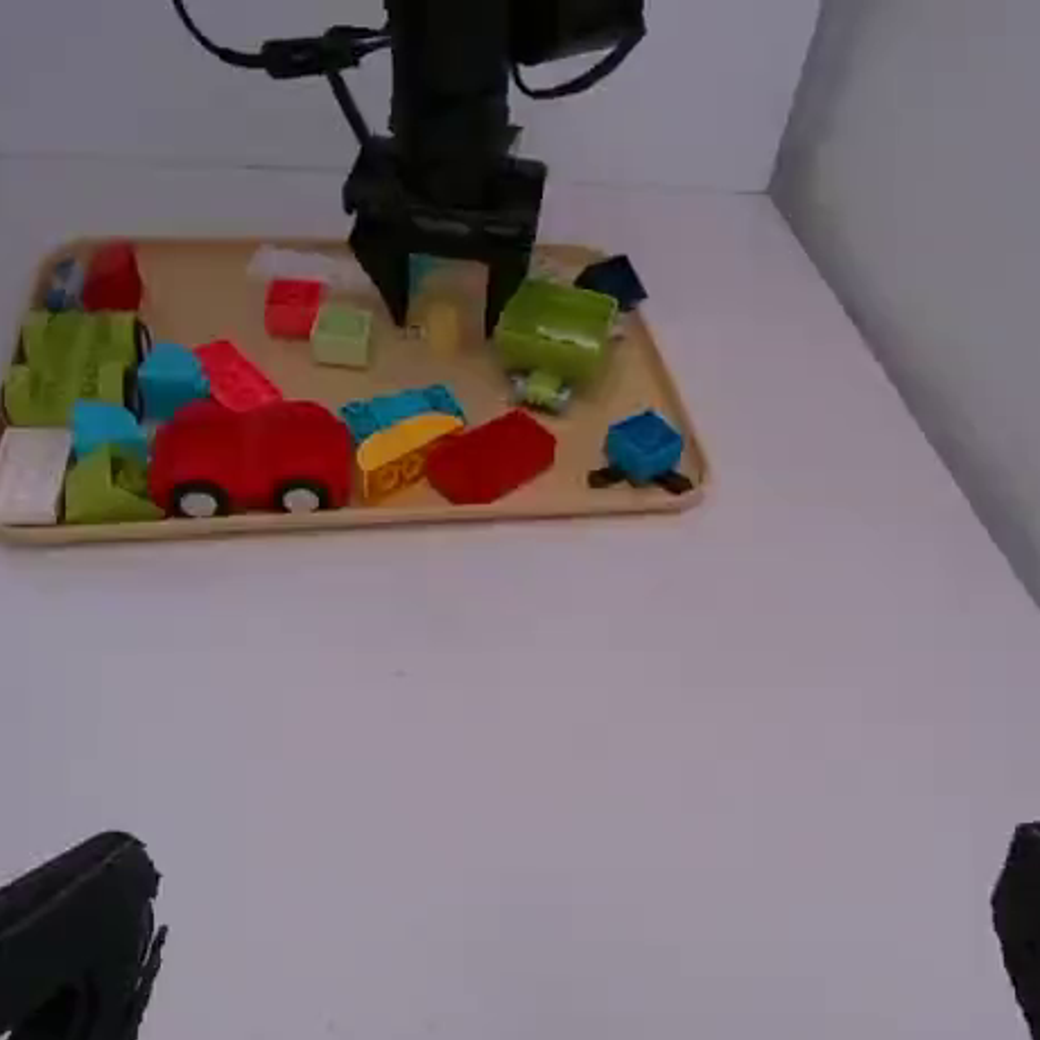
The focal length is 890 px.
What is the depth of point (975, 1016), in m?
0.333
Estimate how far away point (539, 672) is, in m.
0.409
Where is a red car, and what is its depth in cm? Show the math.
Pixel: (222, 462)
Edge pixels: (152, 458), (351, 458)
Apparent span = 351 - 152 = 199 px
Actual span ≈ 9.3 cm
Distance from the camera = focal length * actual span / apparent span = 890 * 9.3 / 199 = 41.6 cm
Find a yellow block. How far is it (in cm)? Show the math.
Pixel: (394, 453)
Edge pixels: (395, 425), (421, 478)
Apparent span = sqrt((421 - 395)^2 + (478 - 425)^2) = 59 px
Actual span ≈ 3.0 cm
Distance from the camera = focal length * actual span / apparent span = 890 * 3.0 / 59 = 45.3 cm
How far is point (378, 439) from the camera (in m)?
0.450
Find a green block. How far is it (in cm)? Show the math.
Pixel: (342, 328)
Edge pixels: (313, 334), (370, 337)
Apparent span = sqrt((370 - 313)^2 + (337 - 334)^2) = 57 px
Actual span ≈ 3.3 cm
Distance from the camera = focal length * actual span / apparent span = 890 * 3.3 / 57 = 51.5 cm
